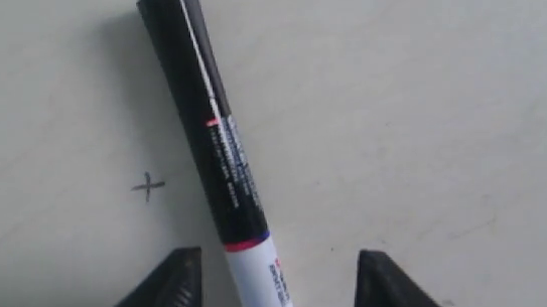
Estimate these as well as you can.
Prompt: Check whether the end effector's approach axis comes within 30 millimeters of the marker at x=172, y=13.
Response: Nope

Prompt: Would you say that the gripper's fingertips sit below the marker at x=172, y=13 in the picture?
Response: Yep

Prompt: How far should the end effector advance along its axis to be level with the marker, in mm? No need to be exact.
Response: About 36 millimeters

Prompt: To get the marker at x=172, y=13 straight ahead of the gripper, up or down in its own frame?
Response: Up

